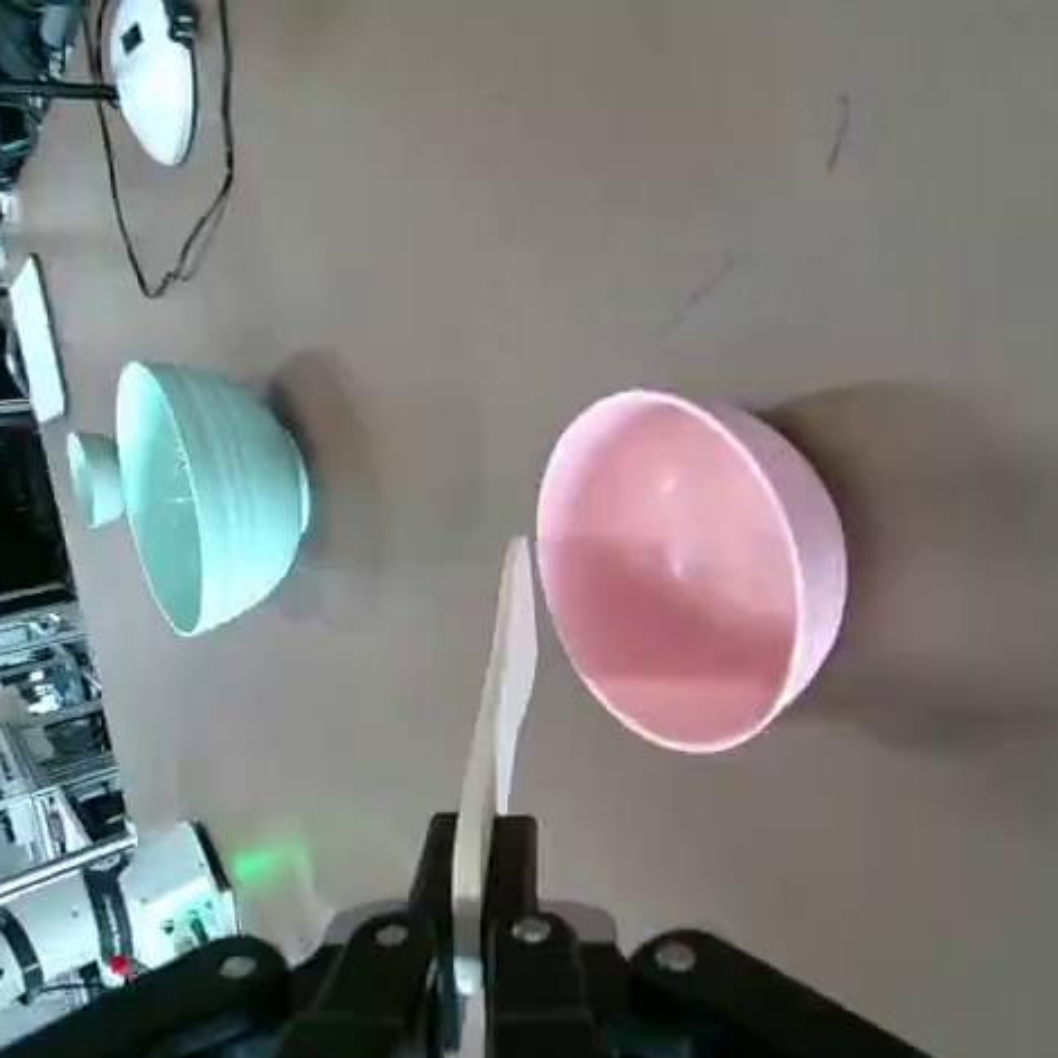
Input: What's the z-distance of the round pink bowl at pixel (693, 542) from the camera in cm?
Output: Roughly 32.4 cm.
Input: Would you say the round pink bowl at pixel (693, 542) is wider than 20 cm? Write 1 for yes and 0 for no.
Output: 0
